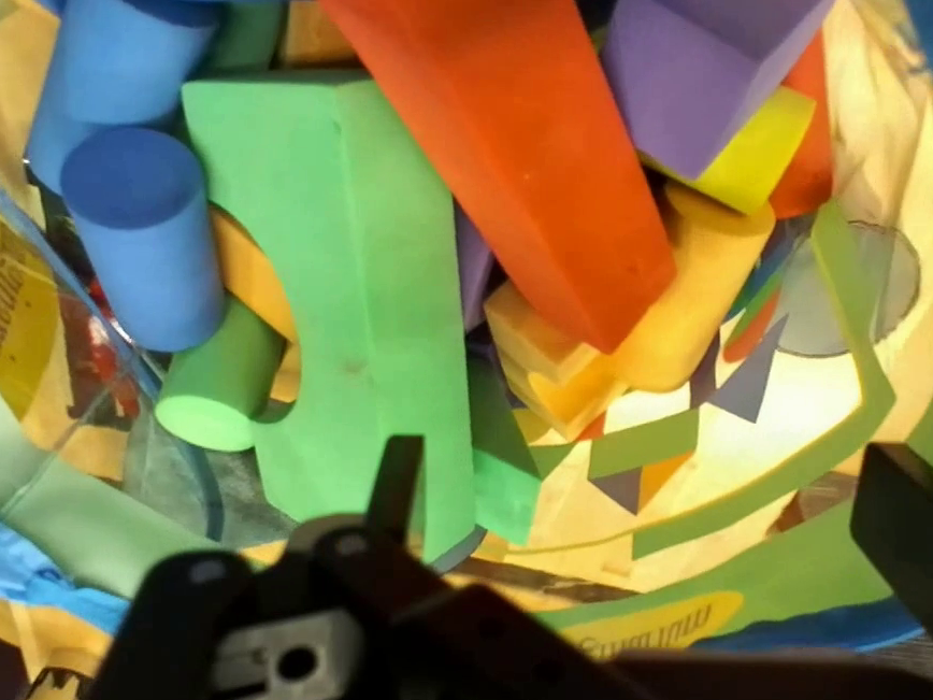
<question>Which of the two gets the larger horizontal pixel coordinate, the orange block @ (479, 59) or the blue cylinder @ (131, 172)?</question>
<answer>The orange block.</answer>
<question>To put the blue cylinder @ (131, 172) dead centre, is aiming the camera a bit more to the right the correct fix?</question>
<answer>No.</answer>
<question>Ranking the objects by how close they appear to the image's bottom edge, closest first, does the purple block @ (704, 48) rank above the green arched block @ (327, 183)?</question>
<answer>No.</answer>
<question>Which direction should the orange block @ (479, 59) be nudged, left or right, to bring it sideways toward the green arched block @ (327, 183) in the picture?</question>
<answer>Left.</answer>
